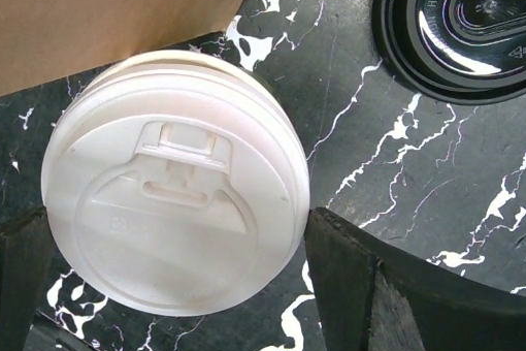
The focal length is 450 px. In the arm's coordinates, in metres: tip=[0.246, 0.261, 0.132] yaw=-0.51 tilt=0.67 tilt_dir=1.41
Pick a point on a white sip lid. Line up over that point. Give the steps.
White sip lid: at (174, 184)
Where the gripper would land: (176, 215)
Offset right in the picture ≈ 0.005 m
Offset up in the picture ≈ 0.015 m
Picture right, in the arm's axes = (cos(yaw), sin(yaw)) = (cos(-0.51), sin(-0.51)) = (0.873, -0.488)
Picture up, in the arm's axes = (-sin(yaw), cos(yaw)) = (0.488, 0.873)
Move = offset right × picture right + offset up × picture up = 0.005 × (0.873, -0.488) + 0.015 × (0.488, 0.873) = (0.012, 0.011) m
New position = tip + move = (0.246, 0.261) + (0.012, 0.011) = (0.258, 0.272) m
Length of the move = √(0.012² + 0.011²) = 0.016 m
Lined up before the move (within 0.02 m)? 0.016 < 0.02, so yes
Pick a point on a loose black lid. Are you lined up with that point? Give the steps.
Loose black lid: at (489, 3)
Where the gripper would land: (176, 215)
Offset right in the picture ≈ 0.114 m
Offset up in the picture ≈ 0.072 m
Picture right, in the arm's axes = (cos(yaw), sin(yaw)) = (cos(-0.51), sin(-0.51)) = (0.873, -0.488)
Picture up, in the arm's axes = (-sin(yaw), cos(yaw)) = (0.488, 0.873)
Move = offset right × picture right + offset up × picture up = 0.114 × (0.873, -0.488) + 0.072 × (0.488, 0.873) = (0.135, 0.007) m
New position = tip + move = (0.246, 0.261) + (0.135, 0.007) = (0.381, 0.268) m
Length of the move = √(0.135² + 0.007²) = 0.135 m
Lined up (within 0.02 m)? 0.135 ≥ 0.02, so no
